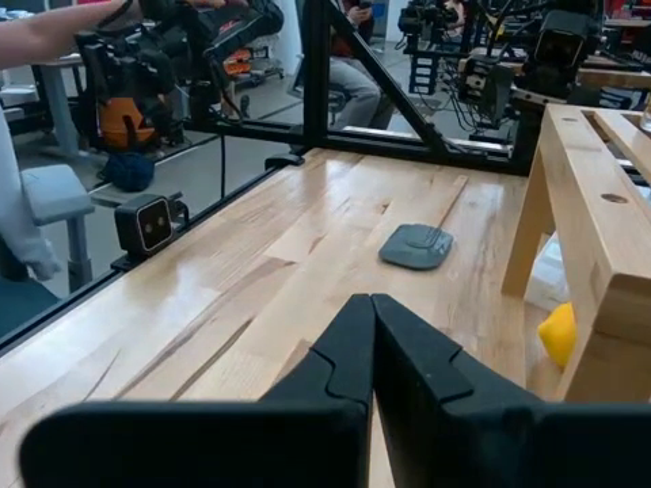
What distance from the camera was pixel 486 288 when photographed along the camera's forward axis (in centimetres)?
40.4

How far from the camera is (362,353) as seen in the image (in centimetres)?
7.4

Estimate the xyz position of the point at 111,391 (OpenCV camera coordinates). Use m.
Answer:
(-0.143, 0.098, 0.293)

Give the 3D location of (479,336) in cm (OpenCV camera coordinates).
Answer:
(12.1, 7.3, 34.5)

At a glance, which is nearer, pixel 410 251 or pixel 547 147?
pixel 547 147

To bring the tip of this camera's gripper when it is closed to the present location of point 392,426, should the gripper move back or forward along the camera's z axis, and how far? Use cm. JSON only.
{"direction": "back", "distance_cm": 2.7}

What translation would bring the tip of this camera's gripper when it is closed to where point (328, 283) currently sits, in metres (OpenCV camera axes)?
(-0.008, 0.019, 0.296)

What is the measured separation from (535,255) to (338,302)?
16.7 cm

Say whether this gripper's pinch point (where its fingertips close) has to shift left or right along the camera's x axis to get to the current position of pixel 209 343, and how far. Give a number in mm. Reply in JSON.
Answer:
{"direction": "left", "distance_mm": 99}

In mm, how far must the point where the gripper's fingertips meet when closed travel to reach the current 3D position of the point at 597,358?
63

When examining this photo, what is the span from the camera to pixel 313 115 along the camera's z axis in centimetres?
77.9

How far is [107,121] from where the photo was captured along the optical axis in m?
3.176

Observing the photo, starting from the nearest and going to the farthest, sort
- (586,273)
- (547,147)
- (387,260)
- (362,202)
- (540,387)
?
1. (586,273)
2. (547,147)
3. (540,387)
4. (387,260)
5. (362,202)

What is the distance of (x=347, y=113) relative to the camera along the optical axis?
3164 mm

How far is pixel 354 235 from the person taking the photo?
0.492 metres

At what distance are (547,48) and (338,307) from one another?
37.1 centimetres

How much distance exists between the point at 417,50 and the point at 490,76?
1.982 m

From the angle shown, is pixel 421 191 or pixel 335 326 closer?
pixel 335 326

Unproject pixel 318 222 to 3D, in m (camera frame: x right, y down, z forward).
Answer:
(-0.009, -0.025, 0.518)

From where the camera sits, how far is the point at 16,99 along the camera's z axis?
127.94 inches

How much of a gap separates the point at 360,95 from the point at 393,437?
3.197 meters

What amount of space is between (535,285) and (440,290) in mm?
80

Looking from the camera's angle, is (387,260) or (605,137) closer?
(605,137)

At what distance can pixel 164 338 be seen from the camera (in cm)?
33.7

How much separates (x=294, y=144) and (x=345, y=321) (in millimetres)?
758

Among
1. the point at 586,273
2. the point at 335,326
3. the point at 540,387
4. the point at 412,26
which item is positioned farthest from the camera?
the point at 412,26

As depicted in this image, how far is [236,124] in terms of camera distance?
860 millimetres
